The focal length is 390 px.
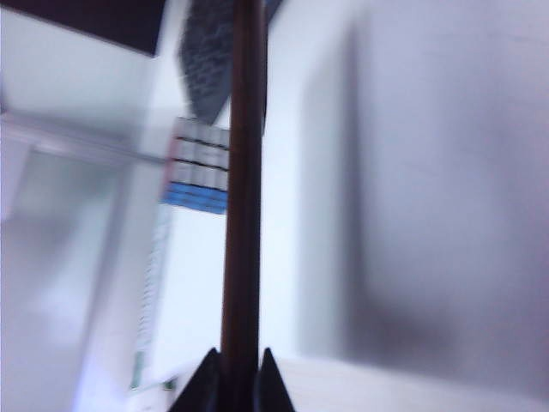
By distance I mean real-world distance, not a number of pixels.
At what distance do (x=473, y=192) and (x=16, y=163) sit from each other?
36.00 inches

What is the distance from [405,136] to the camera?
0.144 metres

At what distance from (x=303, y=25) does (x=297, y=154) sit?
92 millimetres

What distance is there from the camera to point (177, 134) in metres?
0.304

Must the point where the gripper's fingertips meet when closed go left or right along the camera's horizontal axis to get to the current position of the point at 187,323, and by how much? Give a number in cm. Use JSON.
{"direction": "left", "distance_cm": 9.0}

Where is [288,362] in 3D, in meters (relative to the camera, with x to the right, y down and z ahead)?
(0.005, 0.079, 0.197)

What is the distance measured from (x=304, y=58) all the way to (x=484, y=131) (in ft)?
0.526

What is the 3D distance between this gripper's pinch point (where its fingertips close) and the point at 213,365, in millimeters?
10

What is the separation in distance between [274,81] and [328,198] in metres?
0.143

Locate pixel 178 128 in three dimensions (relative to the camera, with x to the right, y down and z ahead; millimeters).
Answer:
(-79, -60, 306)

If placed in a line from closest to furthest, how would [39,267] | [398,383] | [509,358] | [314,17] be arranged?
[509,358], [398,383], [314,17], [39,267]

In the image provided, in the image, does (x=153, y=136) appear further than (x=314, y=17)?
Yes

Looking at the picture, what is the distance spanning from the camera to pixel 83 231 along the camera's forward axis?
2.695ft

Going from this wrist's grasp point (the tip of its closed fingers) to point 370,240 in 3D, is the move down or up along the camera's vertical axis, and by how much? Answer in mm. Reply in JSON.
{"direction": "up", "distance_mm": 23}

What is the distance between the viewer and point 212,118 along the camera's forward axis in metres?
0.456

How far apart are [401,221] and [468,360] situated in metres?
0.050

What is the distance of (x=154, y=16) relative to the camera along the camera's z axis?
452 millimetres

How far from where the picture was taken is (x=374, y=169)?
0.522 feet

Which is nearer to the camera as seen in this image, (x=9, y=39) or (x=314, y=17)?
(x=314, y=17)

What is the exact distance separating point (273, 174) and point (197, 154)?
0.073 meters

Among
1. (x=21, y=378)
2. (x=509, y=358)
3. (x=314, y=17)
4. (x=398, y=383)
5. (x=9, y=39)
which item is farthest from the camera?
(x=21, y=378)

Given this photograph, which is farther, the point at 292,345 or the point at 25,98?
the point at 25,98

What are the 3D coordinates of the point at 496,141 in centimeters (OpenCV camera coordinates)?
(6.0, -1.8, 10.8)

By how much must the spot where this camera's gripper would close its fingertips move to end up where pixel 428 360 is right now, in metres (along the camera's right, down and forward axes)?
(0.053, 0.009, 0.020)

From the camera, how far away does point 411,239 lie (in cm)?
13.2

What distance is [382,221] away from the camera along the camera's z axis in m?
0.148

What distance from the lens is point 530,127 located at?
9.9 cm
